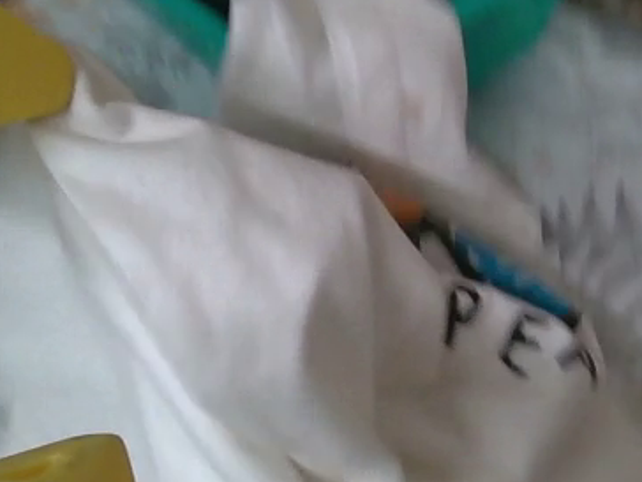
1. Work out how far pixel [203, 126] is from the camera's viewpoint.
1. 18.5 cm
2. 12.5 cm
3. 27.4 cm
1. 18.5 cm
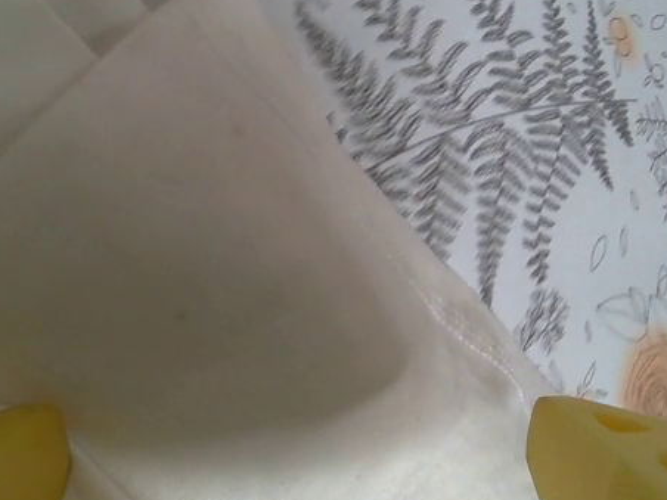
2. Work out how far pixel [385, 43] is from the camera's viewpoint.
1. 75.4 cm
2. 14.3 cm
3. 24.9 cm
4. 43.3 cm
2. 14.3 cm
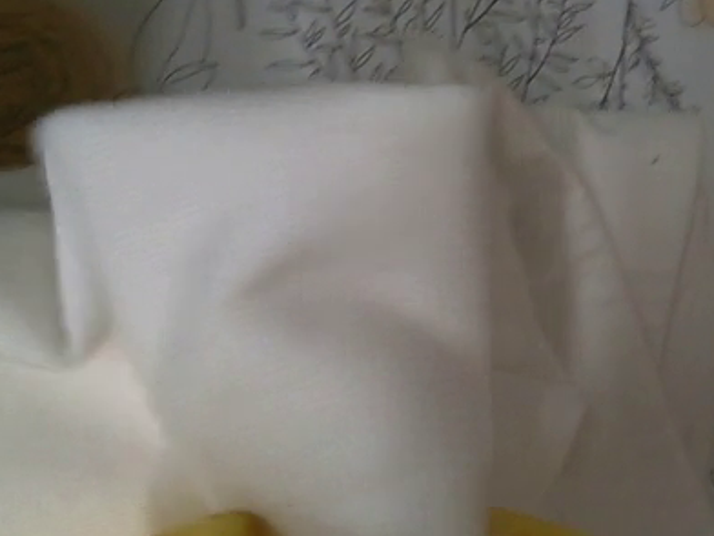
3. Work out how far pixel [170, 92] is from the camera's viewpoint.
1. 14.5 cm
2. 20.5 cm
1. 14.5 cm
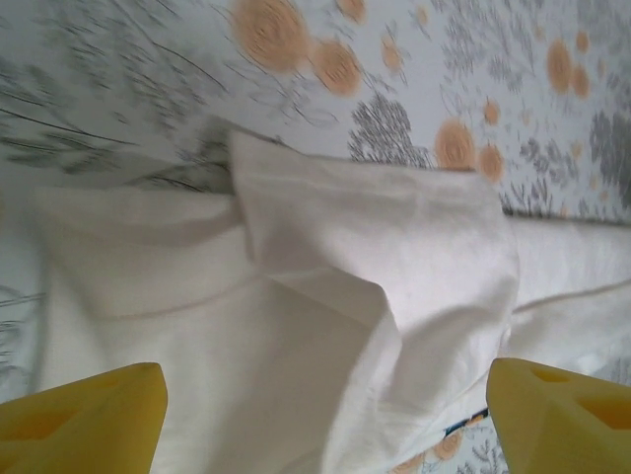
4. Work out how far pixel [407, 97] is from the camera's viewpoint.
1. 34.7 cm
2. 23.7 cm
2. 23.7 cm
